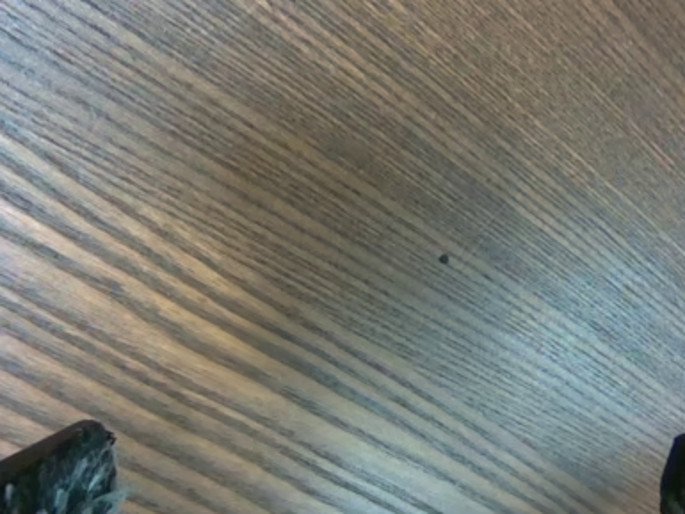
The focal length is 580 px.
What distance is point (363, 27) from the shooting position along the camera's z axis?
0.389ft

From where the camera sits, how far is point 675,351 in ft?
0.542

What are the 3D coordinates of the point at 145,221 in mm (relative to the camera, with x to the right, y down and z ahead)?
(-40, -7, 123)

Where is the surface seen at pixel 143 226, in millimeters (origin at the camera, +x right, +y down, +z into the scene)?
(-41, -6, 124)

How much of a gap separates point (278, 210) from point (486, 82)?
0.055 meters

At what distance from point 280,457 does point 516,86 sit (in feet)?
0.354

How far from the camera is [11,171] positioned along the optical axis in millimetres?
116

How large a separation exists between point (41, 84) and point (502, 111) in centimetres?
9.4

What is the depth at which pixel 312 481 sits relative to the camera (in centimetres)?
15.4

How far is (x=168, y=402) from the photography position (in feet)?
0.453

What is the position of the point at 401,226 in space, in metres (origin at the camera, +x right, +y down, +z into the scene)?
(0.014, -0.007, 0.135)

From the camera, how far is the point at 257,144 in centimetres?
12.2

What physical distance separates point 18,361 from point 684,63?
0.552 feet

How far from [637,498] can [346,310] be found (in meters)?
0.127

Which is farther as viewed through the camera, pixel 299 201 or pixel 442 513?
pixel 442 513

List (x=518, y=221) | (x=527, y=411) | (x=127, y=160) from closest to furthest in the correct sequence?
(x=127, y=160) → (x=518, y=221) → (x=527, y=411)

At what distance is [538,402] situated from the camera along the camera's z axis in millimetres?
161

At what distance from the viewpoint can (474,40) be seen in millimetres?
124

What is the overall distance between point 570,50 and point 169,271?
4.04 inches

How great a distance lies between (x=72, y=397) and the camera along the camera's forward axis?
0.437ft

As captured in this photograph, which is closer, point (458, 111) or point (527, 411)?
point (458, 111)

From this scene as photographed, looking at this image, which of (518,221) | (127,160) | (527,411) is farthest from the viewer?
(527,411)
